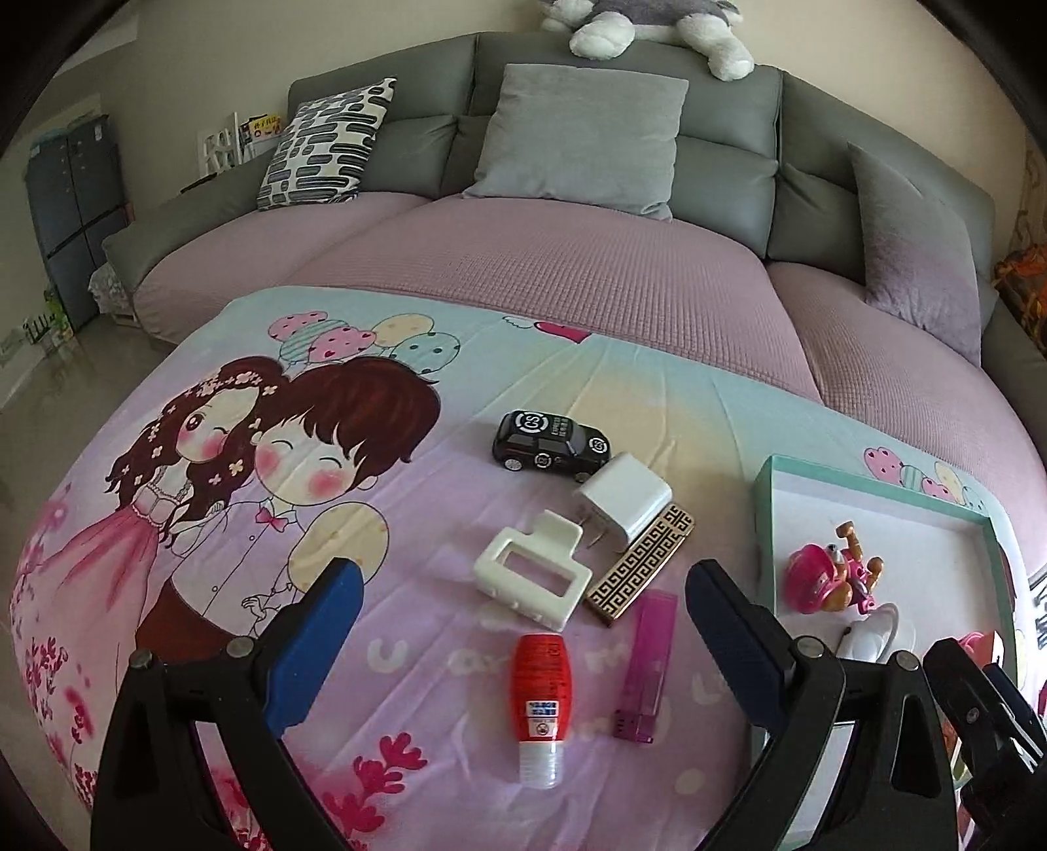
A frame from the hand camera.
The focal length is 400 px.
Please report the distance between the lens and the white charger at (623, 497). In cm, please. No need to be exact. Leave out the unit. 21
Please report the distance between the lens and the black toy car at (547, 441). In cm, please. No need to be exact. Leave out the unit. 24
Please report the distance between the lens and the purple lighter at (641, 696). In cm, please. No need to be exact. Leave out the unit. 16
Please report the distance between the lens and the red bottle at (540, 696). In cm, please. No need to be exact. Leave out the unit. 15
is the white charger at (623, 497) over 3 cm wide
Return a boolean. True
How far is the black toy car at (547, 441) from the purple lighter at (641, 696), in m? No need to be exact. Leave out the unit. 0.15
